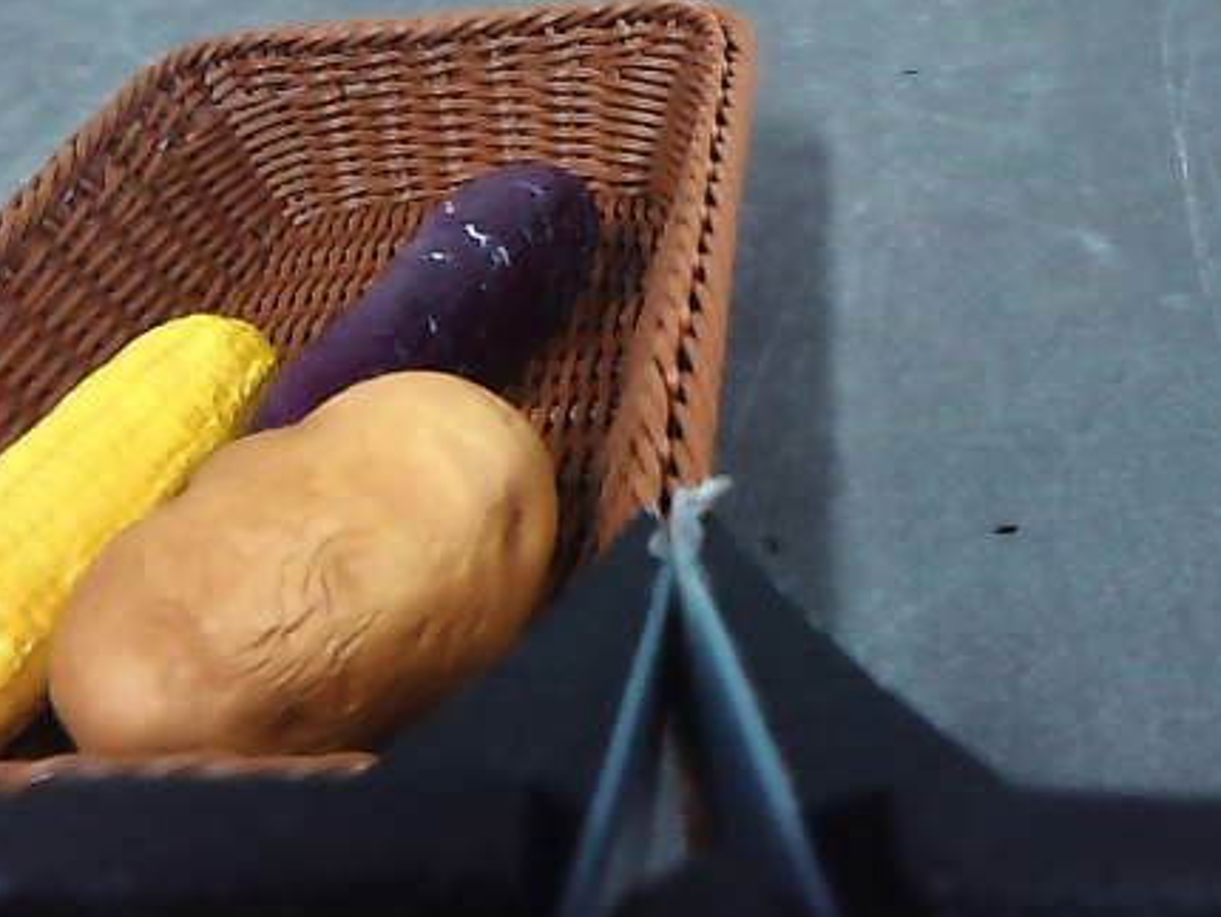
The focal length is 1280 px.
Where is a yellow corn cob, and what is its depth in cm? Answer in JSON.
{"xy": [15, 535], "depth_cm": 24.2}
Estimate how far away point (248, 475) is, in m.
0.221
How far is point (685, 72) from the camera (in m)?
0.384
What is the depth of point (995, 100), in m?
0.455
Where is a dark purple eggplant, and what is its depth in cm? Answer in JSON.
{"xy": [441, 288], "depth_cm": 30.3}
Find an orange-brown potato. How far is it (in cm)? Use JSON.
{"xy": [313, 563], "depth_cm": 20.9}
